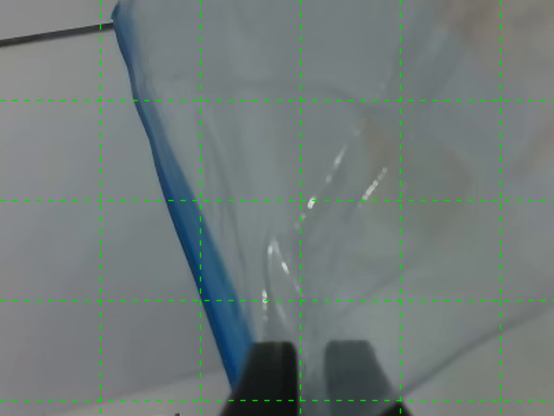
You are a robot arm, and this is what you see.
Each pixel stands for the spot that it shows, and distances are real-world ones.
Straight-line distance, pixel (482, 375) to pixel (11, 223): 473 millimetres.
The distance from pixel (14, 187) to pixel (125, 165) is 94 millimetres.
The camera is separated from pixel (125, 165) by 738 millimetres.
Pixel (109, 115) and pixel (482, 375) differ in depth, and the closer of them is pixel (482, 375).
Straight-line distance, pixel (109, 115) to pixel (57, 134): 46 millimetres.
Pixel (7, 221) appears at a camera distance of 734 millimetres.
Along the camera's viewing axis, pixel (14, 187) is 720 millimetres out.
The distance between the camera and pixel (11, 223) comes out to 736 millimetres.
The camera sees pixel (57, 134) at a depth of 709 millimetres.
